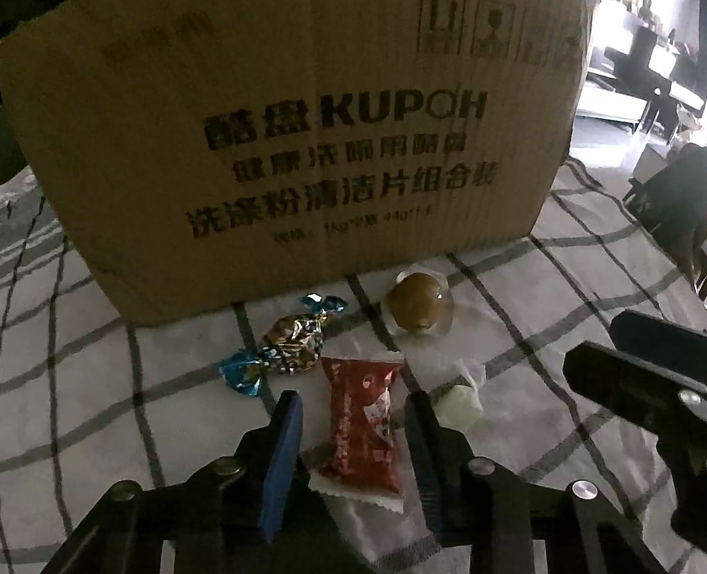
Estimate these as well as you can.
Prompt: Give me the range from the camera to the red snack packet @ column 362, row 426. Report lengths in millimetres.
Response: 116 millimetres.

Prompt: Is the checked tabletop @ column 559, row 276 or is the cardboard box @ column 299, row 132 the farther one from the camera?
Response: The farther one is the checked tabletop.

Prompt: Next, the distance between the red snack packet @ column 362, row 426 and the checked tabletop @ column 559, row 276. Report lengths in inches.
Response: I'd say 5.8 inches.

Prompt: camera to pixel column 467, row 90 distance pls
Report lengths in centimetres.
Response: Estimated at 11.1 centimetres.

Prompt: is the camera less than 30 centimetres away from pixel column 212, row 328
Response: Yep

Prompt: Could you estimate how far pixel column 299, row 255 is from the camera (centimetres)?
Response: The depth is 15.2 centimetres.

